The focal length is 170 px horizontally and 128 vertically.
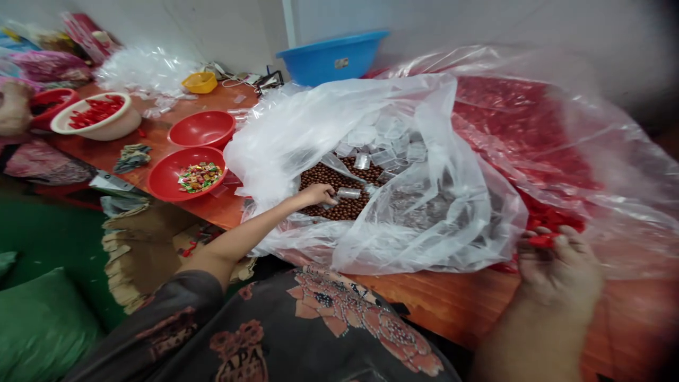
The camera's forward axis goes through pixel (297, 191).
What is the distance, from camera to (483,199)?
0.29m

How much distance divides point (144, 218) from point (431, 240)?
1.02m

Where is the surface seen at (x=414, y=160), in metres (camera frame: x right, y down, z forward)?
(0.270, -0.094, 0.383)

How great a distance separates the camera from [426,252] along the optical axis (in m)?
0.30

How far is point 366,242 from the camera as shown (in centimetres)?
32.0

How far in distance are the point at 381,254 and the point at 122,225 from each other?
3.094 ft

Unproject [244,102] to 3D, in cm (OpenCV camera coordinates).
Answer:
(-24.4, -53.8, 76.9)

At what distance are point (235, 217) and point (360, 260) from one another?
0.35 m

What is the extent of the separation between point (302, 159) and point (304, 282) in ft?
0.97

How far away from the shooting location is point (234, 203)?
1.684 ft

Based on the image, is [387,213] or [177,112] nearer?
[387,213]

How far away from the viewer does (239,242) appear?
1.024 feet

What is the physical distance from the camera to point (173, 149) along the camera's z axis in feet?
2.29

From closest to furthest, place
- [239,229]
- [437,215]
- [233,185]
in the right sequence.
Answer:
1. [239,229]
2. [437,215]
3. [233,185]

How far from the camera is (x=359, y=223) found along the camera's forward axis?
1.046ft

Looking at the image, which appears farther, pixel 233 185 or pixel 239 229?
pixel 233 185

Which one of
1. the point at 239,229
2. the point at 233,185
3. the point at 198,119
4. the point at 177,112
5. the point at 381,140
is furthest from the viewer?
the point at 177,112

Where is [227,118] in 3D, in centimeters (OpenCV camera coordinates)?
(-26.2, -36.1, 62.6)

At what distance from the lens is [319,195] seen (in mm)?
385

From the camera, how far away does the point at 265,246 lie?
1.262 ft

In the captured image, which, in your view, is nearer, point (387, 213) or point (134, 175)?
point (387, 213)

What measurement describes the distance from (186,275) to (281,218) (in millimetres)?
184

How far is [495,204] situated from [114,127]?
3.871ft
